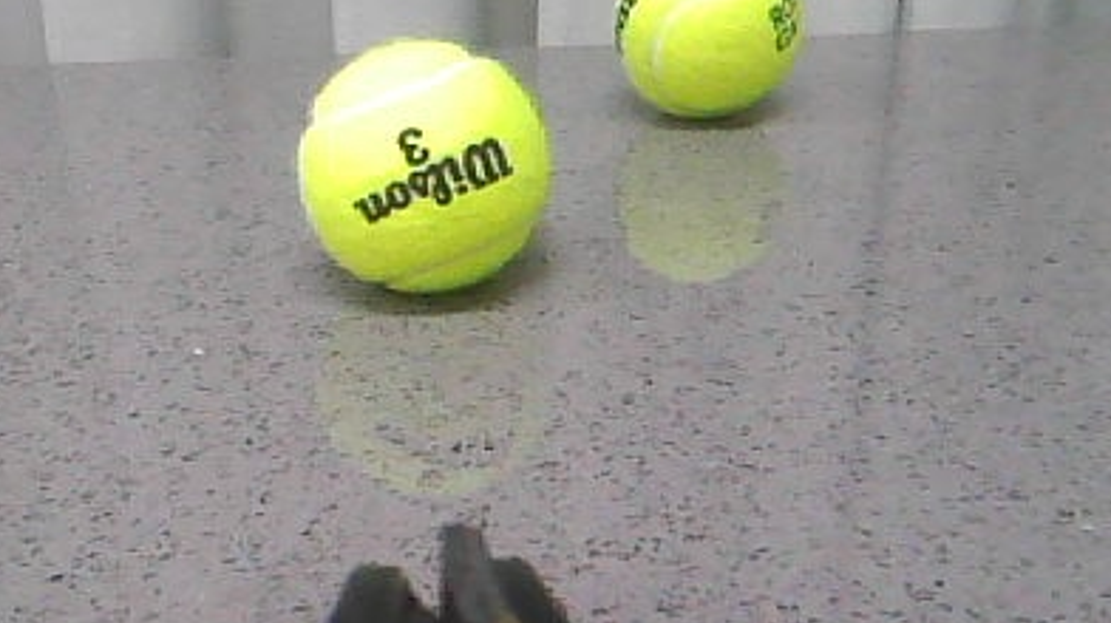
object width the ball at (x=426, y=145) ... 7 cm
